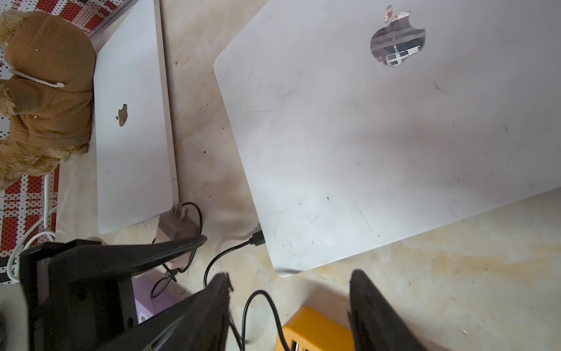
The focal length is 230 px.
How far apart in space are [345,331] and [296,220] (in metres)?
0.081

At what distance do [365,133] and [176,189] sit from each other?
0.230 meters

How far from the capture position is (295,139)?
7.56 inches

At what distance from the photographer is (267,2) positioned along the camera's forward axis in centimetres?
23.1

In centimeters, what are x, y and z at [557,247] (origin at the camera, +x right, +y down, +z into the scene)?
(14.1, 3.4, 11.8)

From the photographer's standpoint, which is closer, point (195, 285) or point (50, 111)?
point (195, 285)

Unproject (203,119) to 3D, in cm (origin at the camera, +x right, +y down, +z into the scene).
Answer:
(-9.2, -6.4, 27.8)

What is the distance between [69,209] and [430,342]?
658 millimetres

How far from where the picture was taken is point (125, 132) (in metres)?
0.359

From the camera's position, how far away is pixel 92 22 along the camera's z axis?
0.505 metres

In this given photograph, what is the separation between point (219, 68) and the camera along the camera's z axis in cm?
24.7

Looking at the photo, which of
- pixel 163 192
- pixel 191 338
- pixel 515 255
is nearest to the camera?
pixel 191 338

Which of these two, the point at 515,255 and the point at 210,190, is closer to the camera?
the point at 515,255

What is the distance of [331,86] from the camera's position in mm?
175

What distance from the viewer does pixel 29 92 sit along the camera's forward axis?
36.3 centimetres

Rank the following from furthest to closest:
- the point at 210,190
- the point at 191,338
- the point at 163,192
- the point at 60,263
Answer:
the point at 163,192
the point at 210,190
the point at 60,263
the point at 191,338

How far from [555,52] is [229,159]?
24.1cm

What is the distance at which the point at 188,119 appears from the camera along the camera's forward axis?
0.967ft

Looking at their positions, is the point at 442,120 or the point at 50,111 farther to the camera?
the point at 50,111

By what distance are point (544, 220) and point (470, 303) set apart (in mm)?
58

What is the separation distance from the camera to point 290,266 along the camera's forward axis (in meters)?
0.191

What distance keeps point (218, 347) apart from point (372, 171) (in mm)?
124

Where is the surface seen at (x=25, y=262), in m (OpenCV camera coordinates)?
(-0.157, 0.050, 0.151)
